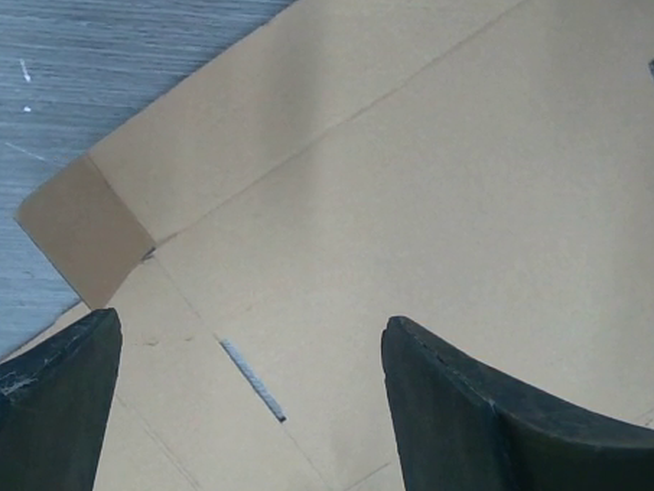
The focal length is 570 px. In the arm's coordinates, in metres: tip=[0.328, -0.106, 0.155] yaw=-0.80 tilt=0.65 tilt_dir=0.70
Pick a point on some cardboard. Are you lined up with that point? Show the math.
Cardboard: pixel (443, 146)
Spot straight below the gripper: (231, 223)
Gap right in the picture ≈ 0.105 m
Gap up in the picture ≈ 0.040 m
Picture right, in the arm's axes = (cos(yaw), sin(yaw)) = (cos(-0.80), sin(-0.80)) = (0.697, -0.717)
Picture up, in the arm's axes = (-sin(yaw), cos(yaw)) = (0.717, 0.697)
Move = gap right · picture right + gap up · picture up = 0.105 · (0.697, -0.717) + 0.040 · (0.717, 0.697) = (0.102, -0.047) m
Goal = tip + move = (0.328, -0.106) + (0.102, -0.047) = (0.430, -0.153) m
Length of the move = √(0.102² + (-0.047)²) = 0.112 m
Lined up (within 0.02 m)? 0.112 ≥ 0.02, so no
